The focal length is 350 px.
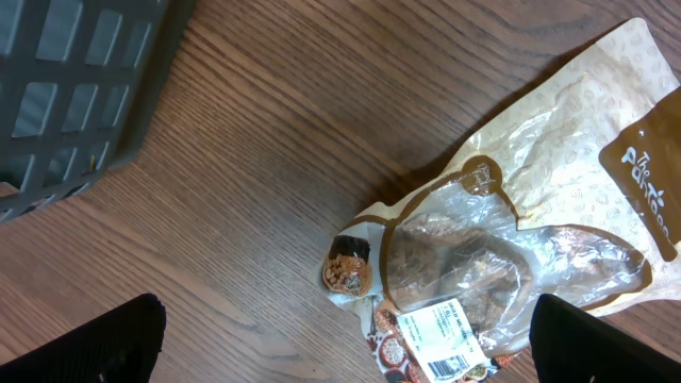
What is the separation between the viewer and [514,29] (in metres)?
0.19

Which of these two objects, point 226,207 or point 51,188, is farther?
point 226,207

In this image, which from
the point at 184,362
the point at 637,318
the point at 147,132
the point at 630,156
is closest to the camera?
the point at 630,156

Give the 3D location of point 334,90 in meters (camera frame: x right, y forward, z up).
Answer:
(-0.005, 0.217, 0.064)

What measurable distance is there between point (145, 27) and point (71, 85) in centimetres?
4.9

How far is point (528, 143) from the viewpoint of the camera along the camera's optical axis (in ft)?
0.59

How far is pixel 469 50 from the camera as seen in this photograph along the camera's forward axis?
19.7 centimetres

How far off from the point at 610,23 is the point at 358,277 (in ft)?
0.63

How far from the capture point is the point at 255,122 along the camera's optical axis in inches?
9.11

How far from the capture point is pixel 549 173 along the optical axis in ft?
0.58

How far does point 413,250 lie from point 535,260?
0.222ft

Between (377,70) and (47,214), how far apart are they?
0.955 ft

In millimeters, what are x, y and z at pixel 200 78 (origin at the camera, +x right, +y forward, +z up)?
(-96, 233, 77)

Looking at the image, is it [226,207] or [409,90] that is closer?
[409,90]

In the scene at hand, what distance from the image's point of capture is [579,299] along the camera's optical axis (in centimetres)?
19.3

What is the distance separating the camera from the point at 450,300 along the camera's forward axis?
20.4 centimetres

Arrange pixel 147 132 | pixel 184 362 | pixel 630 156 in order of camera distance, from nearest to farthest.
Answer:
pixel 630 156
pixel 147 132
pixel 184 362

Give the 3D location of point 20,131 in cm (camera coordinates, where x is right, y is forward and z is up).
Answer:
(-13.4, 14.3, 2.6)

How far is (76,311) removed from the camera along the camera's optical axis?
0.30 m

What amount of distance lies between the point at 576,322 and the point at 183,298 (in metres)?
0.27

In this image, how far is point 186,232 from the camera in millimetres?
260

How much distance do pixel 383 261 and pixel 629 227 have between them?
12.6 cm

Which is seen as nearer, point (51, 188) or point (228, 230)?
point (51, 188)
